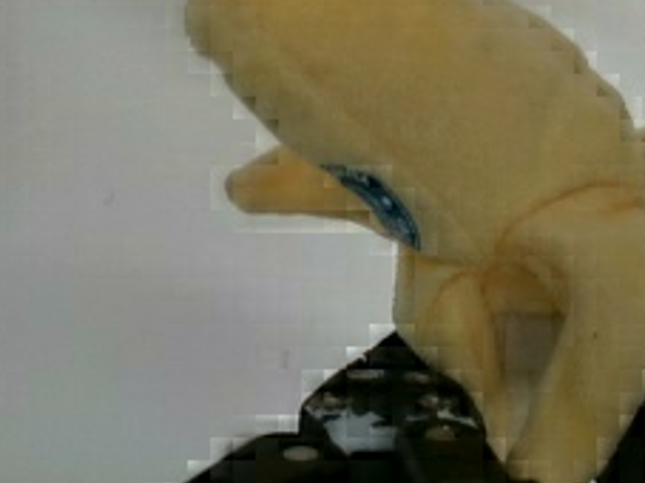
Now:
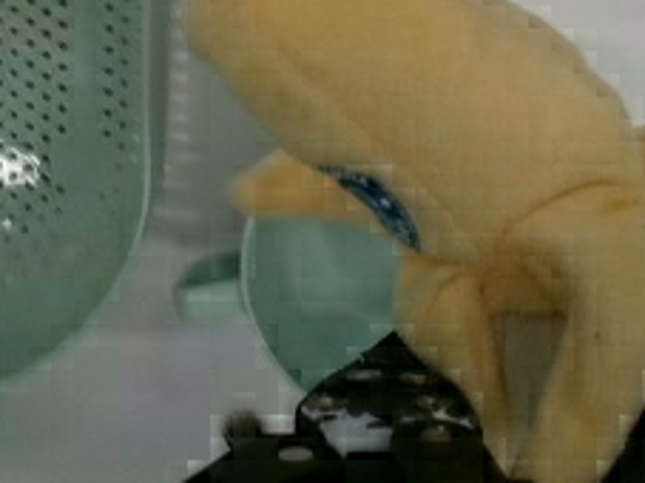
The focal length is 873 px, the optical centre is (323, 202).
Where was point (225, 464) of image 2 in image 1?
on the gripper
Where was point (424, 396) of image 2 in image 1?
on the gripper
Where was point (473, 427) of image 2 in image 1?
on the gripper
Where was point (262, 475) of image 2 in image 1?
on the gripper
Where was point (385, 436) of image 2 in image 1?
on the gripper
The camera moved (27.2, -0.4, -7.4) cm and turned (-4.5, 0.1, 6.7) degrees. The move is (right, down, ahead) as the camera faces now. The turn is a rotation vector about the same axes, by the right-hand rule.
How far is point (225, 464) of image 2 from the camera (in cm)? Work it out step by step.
In image 1: it moves with the camera, so can't triangulate
Depth ~ 10.5 cm
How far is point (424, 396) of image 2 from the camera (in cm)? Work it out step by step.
In image 1: it moves with the camera, so can't triangulate
Depth ~ 12.7 cm
